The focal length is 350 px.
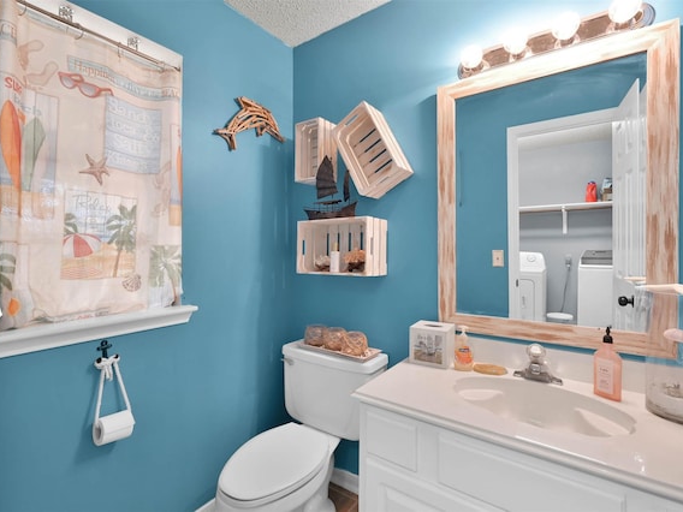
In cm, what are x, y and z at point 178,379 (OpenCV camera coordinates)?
(-69, 52, 146)

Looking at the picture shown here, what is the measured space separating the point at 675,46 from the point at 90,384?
2.18 metres

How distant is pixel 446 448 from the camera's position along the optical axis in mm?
972

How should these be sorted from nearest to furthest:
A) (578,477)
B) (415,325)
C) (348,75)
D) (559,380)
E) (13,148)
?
(578,477) → (13,148) → (559,380) → (415,325) → (348,75)

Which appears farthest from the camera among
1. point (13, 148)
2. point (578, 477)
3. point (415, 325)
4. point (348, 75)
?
point (348, 75)

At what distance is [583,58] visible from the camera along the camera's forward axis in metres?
1.20

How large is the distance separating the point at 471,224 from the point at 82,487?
5.61 feet

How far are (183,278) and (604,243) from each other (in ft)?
5.26

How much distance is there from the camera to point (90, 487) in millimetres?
1197

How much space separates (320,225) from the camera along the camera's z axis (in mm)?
1819

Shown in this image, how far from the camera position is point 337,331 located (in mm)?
1690

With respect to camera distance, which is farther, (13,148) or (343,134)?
(343,134)

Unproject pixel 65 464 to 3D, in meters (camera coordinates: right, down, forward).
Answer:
(-0.91, 0.69, 1.14)

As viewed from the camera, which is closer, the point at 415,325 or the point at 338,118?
the point at 415,325

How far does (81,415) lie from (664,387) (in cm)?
181

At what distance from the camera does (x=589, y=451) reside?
2.66 ft

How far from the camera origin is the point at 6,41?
101cm

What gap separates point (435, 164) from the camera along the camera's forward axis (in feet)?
5.01

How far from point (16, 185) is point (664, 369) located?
1954 mm

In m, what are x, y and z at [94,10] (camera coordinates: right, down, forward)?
(-0.86, -0.85, 1.20)

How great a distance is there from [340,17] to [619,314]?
178cm

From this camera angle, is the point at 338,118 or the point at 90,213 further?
the point at 338,118

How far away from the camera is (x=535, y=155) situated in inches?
51.3
